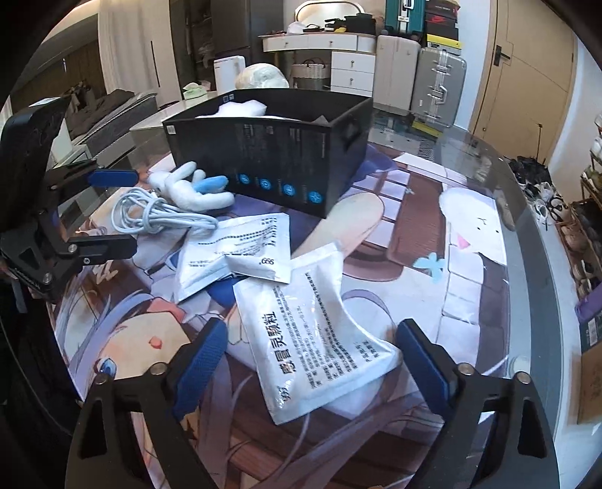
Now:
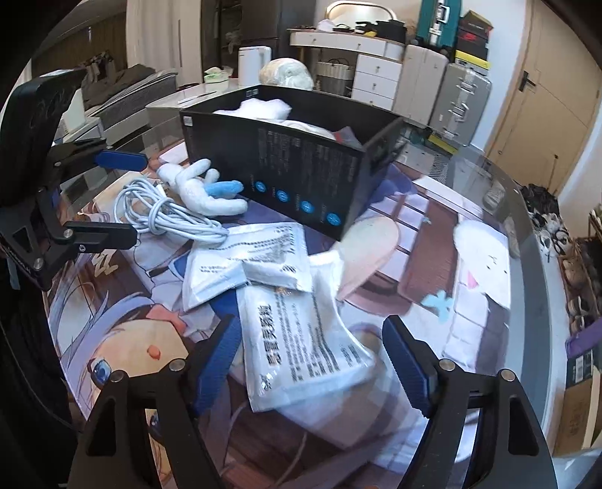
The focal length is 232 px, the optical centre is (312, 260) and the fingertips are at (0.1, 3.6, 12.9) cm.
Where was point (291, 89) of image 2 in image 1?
[265, 89]
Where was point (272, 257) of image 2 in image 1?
[255, 249]
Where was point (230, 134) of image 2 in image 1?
[211, 135]
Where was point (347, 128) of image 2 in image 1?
[321, 117]
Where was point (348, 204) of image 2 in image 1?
[326, 180]
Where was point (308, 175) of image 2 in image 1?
[286, 160]
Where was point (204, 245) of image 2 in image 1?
[194, 239]
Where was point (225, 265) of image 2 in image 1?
[212, 259]
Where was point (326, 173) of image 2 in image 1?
[301, 153]
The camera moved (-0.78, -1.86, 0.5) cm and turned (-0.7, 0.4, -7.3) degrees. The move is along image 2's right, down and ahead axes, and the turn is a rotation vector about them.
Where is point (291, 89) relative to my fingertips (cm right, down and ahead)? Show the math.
Same point in image 1: (265, 89)
Lens distortion: too large to triangulate
Depth ≈ 20.4 cm
Right of the camera ≈ -2.3 cm
Down from the camera ≈ -18.9 cm
Offset = (right, down, depth) − fingertips = (-2.3, -18.9, 20.4) − (0.1, 3.6, 12.9) = (-2.4, -22.5, 7.5) cm
Between the fingers? no
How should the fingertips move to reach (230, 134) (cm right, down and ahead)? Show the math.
Same point in image 1: (211, 135)
Lens distortion: too large to triangulate
Depth ≈ 14.7 cm
Right of the camera ≈ -6.1 cm
Down from the camera ≈ -9.4 cm
Offset = (right, down, depth) − fingertips = (-6.1, -9.4, 14.7) − (0.1, 3.6, 12.9) = (-6.2, -13.0, 1.8) cm
Between the fingers? no
